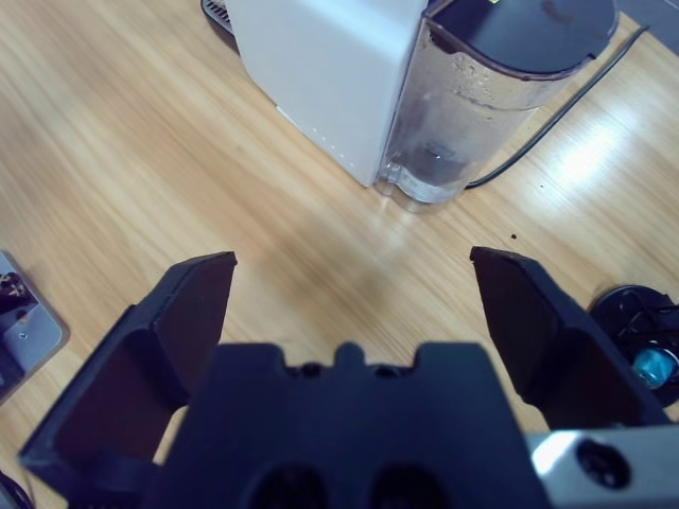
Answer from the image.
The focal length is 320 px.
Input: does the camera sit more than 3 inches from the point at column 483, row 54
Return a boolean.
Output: true
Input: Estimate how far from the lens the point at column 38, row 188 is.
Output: about 11.1 inches
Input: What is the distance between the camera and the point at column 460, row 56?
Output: about 5.6 inches
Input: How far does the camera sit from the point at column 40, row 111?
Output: about 11.8 inches
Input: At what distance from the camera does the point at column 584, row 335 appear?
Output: about 2.8 inches
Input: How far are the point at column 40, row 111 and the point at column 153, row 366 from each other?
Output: about 15.1 inches
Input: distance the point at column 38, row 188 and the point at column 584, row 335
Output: about 16.1 inches
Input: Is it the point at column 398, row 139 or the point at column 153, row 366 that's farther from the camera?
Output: the point at column 398, row 139
